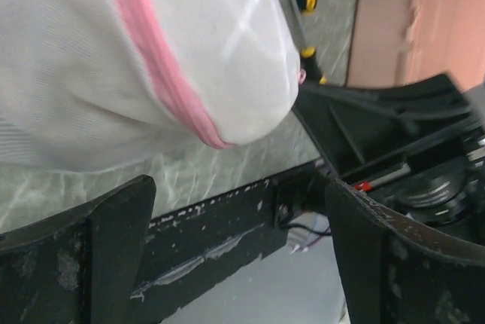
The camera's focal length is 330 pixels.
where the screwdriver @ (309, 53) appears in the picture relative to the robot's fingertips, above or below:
above
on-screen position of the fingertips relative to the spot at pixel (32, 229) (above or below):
above
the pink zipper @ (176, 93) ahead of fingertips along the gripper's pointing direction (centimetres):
0.6
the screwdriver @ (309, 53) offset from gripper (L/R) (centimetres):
7.9 to the right
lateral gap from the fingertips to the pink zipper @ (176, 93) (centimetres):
2.1 to the left
